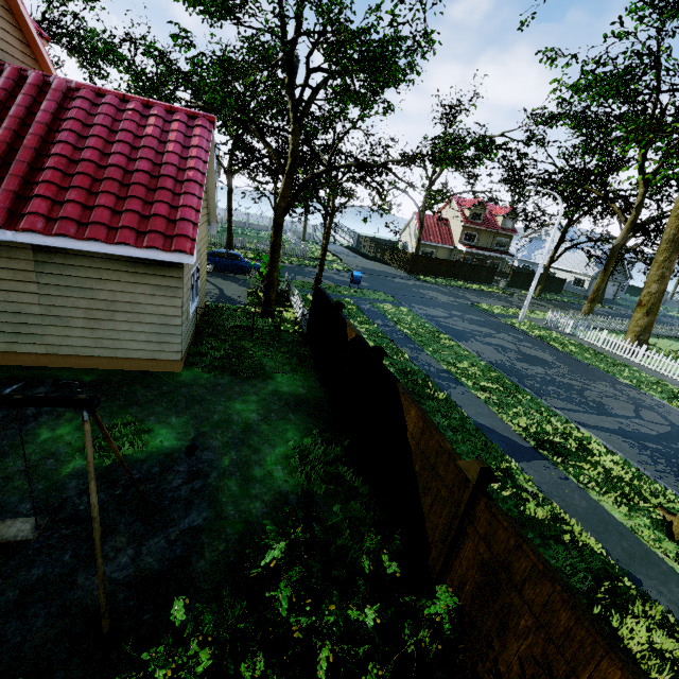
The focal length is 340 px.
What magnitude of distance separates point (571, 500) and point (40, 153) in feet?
46.2

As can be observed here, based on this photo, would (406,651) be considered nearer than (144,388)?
Yes

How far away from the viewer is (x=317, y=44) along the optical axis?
34.5 ft

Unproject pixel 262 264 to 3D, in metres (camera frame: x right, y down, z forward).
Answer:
(-3.87, -3.77, 17.09)

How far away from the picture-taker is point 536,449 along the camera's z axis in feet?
29.6

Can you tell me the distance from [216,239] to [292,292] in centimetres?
2206

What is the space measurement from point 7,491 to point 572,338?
2627 cm

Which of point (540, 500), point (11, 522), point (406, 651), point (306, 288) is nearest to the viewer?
point (406, 651)

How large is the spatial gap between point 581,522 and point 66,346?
1214cm

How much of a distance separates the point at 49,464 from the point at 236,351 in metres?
5.73

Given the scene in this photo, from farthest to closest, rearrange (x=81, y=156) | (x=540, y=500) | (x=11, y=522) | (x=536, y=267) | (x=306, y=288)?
(x=536, y=267)
(x=306, y=288)
(x=81, y=156)
(x=540, y=500)
(x=11, y=522)

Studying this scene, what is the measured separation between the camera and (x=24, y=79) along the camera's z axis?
329 inches

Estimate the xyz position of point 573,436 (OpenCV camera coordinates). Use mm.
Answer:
(6928, 2875, 10055)

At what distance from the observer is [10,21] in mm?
9008

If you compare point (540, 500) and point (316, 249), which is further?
point (316, 249)

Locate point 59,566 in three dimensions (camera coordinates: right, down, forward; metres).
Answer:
(-3.54, 2.87, 4.30)

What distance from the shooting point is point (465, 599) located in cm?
365

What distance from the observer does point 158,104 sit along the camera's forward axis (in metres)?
9.20

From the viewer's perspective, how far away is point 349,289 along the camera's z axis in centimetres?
2448

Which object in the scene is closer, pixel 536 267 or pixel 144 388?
pixel 144 388

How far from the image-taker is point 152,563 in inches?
176

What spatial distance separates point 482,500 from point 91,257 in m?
8.97

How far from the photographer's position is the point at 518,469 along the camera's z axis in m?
8.07
